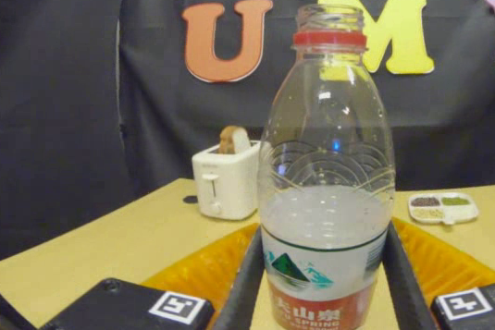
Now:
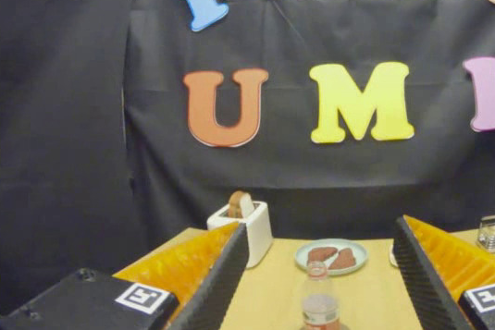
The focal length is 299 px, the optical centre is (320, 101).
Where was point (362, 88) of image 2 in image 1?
[375, 17]
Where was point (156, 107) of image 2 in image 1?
[152, 44]
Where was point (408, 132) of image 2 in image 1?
[427, 66]
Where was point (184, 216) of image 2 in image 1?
[174, 160]
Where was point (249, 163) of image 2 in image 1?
[249, 99]
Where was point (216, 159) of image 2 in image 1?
[212, 96]
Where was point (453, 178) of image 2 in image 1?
[478, 122]
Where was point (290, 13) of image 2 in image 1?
out of view
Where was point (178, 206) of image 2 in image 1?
[168, 149]
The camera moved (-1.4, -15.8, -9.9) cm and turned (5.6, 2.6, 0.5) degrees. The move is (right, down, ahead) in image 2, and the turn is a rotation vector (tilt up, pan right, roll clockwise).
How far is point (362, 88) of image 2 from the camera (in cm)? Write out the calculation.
Same point in image 1: (375, 17)
Lens distortion: too large to triangulate
Depth ≈ 101.1 cm
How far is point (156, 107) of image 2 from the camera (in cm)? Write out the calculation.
Same point in image 1: (152, 44)
Lens distortion: too large to triangulate
Depth ≈ 98.4 cm
